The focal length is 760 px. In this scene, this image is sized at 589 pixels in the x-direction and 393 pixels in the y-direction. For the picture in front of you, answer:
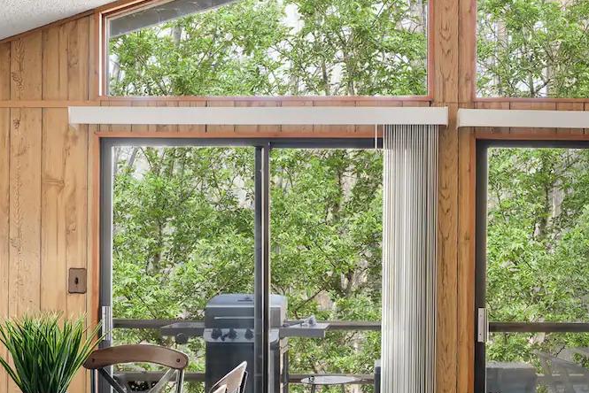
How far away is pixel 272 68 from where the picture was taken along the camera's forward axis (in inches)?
179

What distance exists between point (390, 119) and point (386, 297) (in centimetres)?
99

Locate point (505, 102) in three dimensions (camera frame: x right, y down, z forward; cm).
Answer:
(120, -54, 428)

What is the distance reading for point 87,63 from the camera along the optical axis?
4.64 metres

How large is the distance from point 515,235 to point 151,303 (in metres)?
2.13

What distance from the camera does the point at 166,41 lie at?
470cm

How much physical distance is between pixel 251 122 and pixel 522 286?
179cm

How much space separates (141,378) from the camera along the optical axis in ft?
14.7

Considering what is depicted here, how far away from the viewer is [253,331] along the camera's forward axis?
441cm

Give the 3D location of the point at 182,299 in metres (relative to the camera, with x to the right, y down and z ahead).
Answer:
(-0.63, 0.60, 4.49)

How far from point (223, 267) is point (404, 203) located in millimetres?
1102

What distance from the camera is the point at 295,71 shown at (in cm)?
453

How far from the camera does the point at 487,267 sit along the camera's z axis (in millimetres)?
4269

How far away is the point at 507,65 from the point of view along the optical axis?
14.3 feet

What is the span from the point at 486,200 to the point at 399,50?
101 centimetres

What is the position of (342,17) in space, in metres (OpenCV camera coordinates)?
(0.29, -1.04, 4.57)

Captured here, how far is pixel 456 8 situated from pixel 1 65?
8.50 ft

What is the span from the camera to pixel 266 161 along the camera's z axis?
4467 mm
